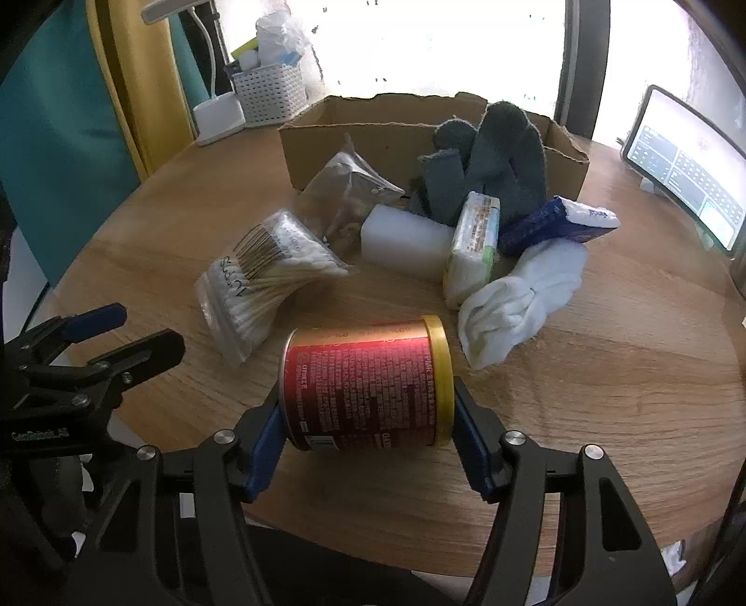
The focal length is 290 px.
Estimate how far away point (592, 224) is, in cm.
11.6
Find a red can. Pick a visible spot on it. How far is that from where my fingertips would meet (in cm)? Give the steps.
Where the fingertips would meet: at (372, 385), depth ≈ 12.9 cm
Red can: at (376, 386), depth ≈ 9.3 cm
Ahead = object depth − fingertip depth = 9.3 − 12.9 = -3.6 cm
Right of the fingertips ≈ 0.1 cm
Down from the fingertips ≈ -1.0 cm
Total distance = √(ahead² + right² + down²) = √((-3.6)² + 0.1² + (-1.0)²) = 3.7 cm
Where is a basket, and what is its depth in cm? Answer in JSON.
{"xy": [270, 93], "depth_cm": 34.7}
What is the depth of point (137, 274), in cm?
22.0
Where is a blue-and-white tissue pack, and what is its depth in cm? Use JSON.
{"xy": [563, 217], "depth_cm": 11.7}
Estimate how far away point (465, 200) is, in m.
0.172
